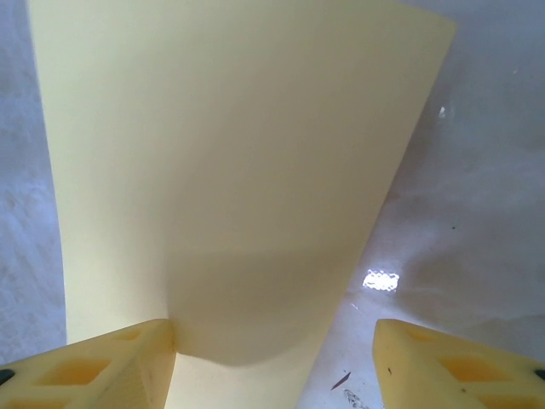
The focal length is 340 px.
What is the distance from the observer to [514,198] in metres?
0.078

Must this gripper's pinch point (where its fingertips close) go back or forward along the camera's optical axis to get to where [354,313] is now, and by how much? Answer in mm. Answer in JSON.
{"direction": "forward", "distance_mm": 17}

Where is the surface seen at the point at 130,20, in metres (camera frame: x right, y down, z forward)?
(-0.047, -0.062, 0.109)

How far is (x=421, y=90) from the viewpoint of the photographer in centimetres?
8.1

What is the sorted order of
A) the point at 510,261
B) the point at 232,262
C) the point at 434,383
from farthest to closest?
the point at 232,262, the point at 510,261, the point at 434,383

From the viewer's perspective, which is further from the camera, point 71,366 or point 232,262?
point 232,262

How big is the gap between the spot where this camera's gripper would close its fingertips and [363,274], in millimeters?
33

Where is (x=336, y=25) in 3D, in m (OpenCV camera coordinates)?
(0.017, -0.047, 0.086)

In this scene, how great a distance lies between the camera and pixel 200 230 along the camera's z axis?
0.394ft

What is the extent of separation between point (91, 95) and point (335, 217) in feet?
0.317

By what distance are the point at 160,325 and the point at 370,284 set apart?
63mm

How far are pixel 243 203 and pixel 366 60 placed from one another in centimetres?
5.7

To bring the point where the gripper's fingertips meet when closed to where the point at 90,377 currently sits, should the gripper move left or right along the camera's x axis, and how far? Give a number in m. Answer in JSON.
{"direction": "left", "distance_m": 0.040}

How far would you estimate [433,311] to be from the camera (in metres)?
0.096

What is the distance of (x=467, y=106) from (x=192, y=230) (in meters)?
0.092

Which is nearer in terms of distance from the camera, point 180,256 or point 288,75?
point 288,75

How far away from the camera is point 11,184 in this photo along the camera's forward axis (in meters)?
0.221

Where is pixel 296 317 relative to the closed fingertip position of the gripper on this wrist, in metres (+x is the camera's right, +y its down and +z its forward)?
(0.008, 0.004, 0.028)

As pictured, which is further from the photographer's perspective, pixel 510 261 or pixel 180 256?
pixel 180 256

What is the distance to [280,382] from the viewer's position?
13.5cm

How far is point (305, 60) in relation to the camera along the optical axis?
93mm

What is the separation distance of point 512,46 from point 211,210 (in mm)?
93

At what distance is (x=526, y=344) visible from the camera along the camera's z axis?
86 mm

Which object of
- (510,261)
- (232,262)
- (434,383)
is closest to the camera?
(434,383)

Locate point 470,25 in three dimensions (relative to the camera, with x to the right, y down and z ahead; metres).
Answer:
(0.043, -0.040, 0.072)

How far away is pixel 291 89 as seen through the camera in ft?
0.321

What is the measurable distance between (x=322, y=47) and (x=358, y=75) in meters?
0.013
